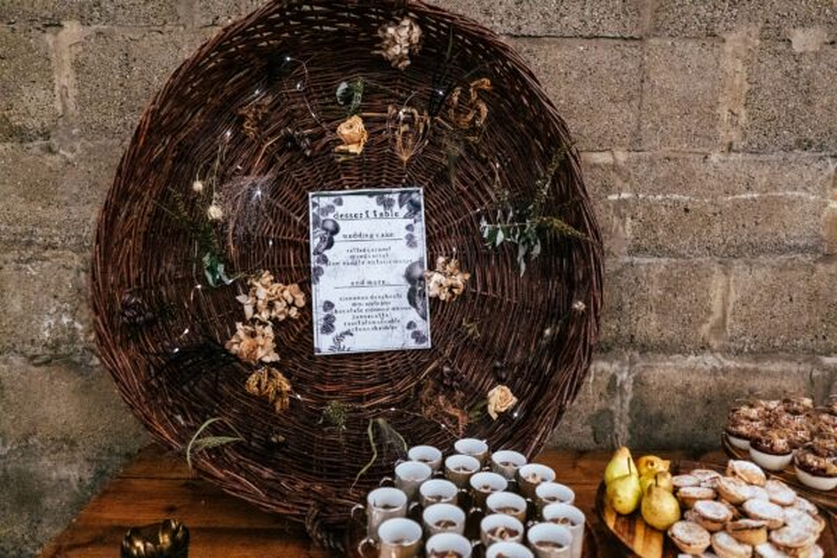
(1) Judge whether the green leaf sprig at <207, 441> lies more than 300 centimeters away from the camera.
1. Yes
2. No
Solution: 2
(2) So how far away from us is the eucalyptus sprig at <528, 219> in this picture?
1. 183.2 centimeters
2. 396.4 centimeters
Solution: 1
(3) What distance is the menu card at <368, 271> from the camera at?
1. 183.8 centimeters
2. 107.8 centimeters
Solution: 1
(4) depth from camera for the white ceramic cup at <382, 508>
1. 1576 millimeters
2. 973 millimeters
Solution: 1
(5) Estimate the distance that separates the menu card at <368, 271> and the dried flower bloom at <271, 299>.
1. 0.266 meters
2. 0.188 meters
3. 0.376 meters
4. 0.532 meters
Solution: 2
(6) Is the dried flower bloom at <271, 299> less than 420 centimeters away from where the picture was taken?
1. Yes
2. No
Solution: 1
